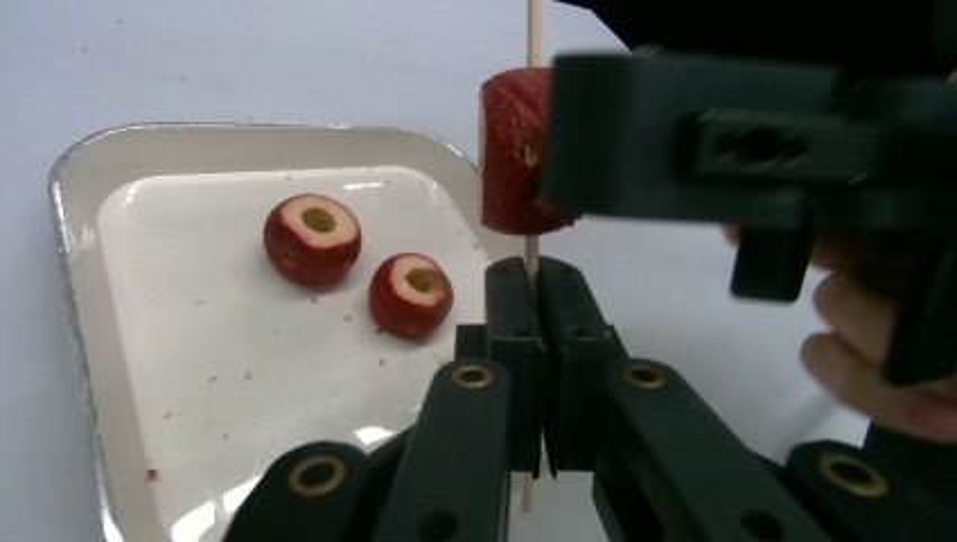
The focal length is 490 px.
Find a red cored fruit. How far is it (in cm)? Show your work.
Pixel: (310, 231)
Opposite edges: (265, 239), (360, 239)
Span in the image = 360 − 265 = 95 px
Physical span ≈ 3.0 cm
Distance = focal length × physical span ÷ span in the image = 490 × 3.0 ÷ 95 = 15.5 cm
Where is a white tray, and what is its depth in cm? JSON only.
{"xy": [240, 366], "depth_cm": 14.3}
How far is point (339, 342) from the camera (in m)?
0.160
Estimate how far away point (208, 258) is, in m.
0.160
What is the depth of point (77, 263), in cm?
13.1
